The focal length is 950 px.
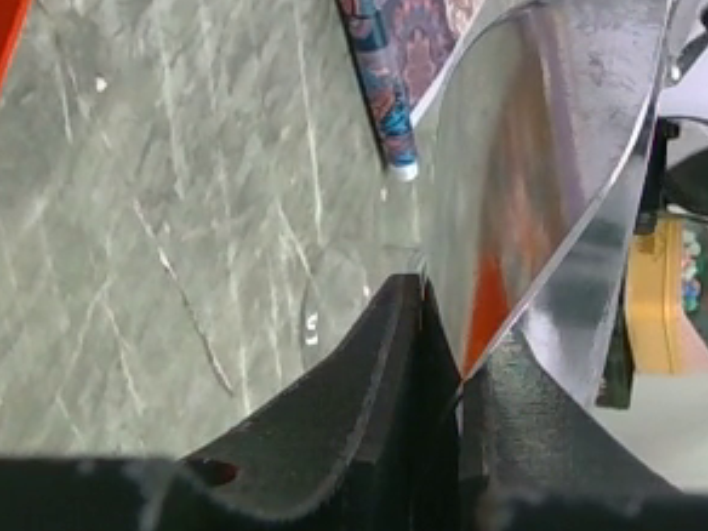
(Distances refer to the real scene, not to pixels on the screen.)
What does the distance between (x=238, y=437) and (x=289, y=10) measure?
0.36m

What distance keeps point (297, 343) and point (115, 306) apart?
13.6cm

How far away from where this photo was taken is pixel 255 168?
41.4cm

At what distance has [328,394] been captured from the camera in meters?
0.10

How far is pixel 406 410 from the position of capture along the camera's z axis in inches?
3.69

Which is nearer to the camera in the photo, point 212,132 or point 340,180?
point 212,132

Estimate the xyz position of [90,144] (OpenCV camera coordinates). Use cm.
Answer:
(-8.4, -4.0, 31.9)

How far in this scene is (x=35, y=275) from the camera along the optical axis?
0.30 meters

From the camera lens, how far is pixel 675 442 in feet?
4.76

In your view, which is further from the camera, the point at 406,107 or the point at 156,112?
the point at 406,107

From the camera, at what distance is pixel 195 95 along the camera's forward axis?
14.51 inches

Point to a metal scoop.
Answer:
(554, 163)

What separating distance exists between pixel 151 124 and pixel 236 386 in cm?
12.3

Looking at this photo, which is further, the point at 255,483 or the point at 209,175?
the point at 209,175

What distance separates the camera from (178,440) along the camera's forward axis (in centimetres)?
37.8

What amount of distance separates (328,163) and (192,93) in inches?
4.80

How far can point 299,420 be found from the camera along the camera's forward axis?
0.09m

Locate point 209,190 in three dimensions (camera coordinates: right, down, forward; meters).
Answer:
(-0.055, -0.030, 0.382)
